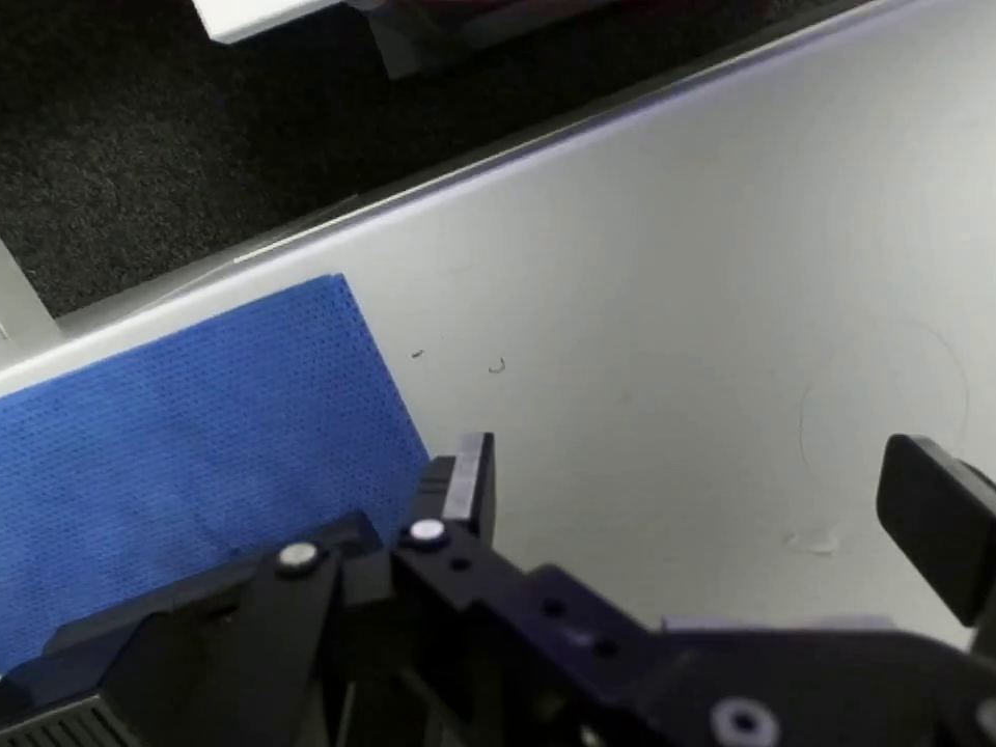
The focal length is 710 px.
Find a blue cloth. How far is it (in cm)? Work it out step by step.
Location: (206, 444)
Edges: (106, 360), (188, 575)
Apparent size = sqrt((188 - 106)^2 + (575 - 360)^2) = 230 px
Actual size: about 11.3 cm
Depth = focal length * actual size / apparent size = 710 * 11.3 / 230 = 34.9 cm
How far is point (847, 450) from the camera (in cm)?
34.0
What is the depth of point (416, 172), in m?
1.191
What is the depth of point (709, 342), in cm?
32.1
